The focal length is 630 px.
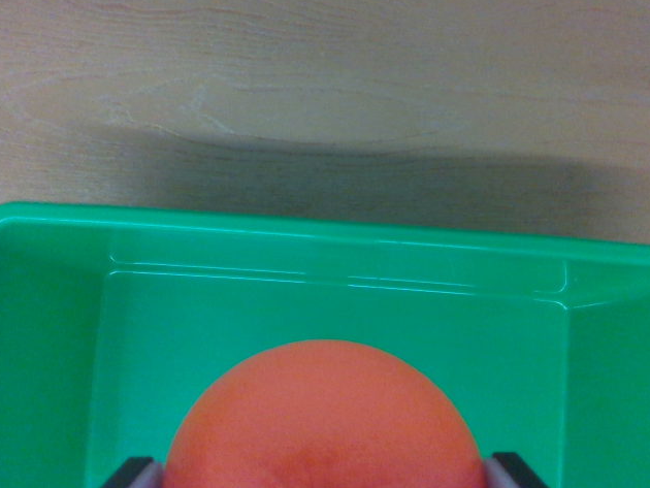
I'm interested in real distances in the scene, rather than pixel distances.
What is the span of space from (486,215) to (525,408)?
14.4 centimetres

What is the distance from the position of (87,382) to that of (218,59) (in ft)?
0.848

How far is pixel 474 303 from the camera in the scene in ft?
1.535

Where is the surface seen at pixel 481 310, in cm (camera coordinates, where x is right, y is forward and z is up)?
(11.6, 46.8, -4.9)

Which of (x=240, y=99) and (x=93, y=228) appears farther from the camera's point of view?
(x=240, y=99)

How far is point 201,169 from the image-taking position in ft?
1.578

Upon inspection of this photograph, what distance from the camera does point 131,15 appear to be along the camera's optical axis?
0.491 meters

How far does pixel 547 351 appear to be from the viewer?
46.5cm

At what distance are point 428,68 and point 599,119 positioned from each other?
134 millimetres

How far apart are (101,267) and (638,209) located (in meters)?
0.399

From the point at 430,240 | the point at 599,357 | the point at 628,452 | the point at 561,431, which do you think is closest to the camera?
the point at 430,240

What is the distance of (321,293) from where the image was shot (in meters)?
0.469

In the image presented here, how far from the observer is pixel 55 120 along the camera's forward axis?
0.485 m

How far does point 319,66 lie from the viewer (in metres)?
0.484

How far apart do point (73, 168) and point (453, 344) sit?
0.314m

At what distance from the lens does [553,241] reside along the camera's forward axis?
0.346 m

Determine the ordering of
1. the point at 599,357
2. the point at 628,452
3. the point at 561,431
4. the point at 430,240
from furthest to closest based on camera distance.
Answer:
the point at 561,431
the point at 599,357
the point at 628,452
the point at 430,240

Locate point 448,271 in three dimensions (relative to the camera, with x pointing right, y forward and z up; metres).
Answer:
(0.082, 0.419, -0.019)

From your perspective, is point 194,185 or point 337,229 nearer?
point 337,229

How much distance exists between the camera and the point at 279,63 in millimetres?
485

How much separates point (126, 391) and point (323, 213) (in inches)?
7.70

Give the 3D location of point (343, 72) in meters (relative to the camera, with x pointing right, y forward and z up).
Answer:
(0.014, 0.484, 0.131)

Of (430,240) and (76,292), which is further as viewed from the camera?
(76,292)
